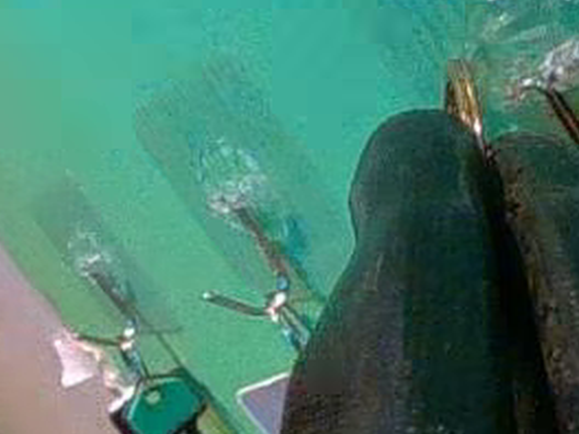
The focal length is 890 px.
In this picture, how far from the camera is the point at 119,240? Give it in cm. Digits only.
26.4
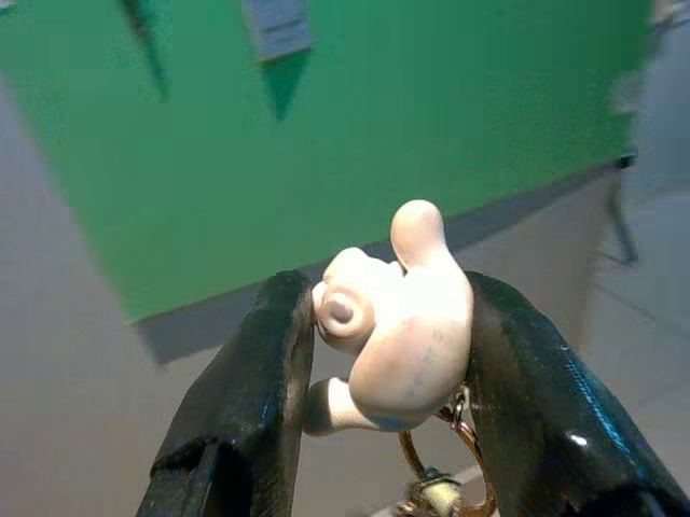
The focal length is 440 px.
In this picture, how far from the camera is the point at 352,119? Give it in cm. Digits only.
36.9
